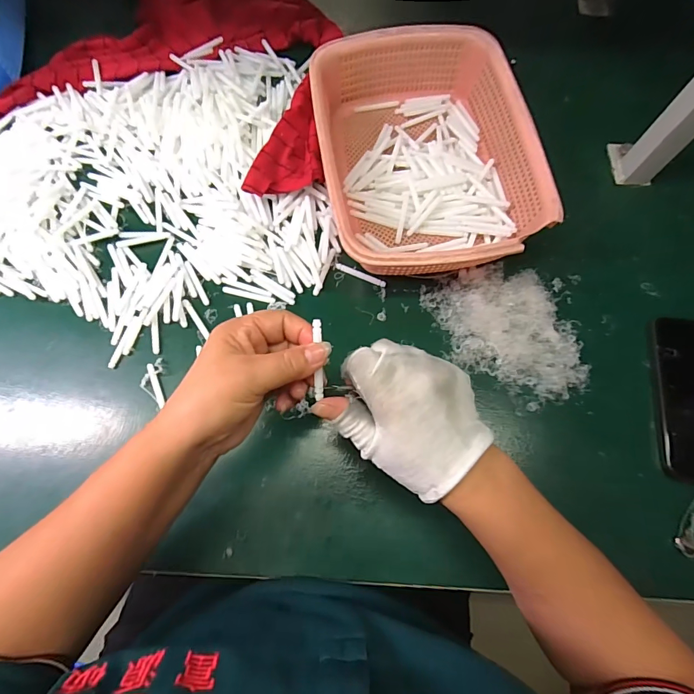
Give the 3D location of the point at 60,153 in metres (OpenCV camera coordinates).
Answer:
(-0.347, -0.234, 0.482)

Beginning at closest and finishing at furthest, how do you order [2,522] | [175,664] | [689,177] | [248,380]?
1. [175,664]
2. [248,380]
3. [2,522]
4. [689,177]

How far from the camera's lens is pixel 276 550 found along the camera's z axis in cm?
35.8

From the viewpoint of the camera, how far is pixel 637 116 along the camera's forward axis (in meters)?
0.497

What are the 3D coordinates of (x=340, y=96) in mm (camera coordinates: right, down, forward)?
(-8, -307, 487)

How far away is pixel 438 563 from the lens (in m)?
0.340

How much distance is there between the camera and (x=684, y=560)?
35.0cm

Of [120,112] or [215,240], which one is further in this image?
[120,112]

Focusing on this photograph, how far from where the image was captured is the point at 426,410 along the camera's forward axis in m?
0.273

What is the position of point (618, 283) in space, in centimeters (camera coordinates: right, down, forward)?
(29.8, -7.0, 43.6)

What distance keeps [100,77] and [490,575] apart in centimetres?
71.2

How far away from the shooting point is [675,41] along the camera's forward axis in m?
0.537

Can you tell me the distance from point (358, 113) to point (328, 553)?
501 millimetres

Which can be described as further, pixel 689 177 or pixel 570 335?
pixel 689 177

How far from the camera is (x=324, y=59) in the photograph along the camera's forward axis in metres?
0.437

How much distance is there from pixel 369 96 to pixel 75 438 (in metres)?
0.514

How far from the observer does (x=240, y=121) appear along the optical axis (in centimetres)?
48.1

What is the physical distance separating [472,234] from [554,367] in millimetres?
165

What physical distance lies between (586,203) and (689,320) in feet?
0.567

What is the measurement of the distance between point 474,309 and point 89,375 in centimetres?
40.3

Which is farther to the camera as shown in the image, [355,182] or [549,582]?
[355,182]

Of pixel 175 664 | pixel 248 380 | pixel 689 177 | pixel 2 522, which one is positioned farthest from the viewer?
pixel 689 177

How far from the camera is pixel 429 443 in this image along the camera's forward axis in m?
0.271
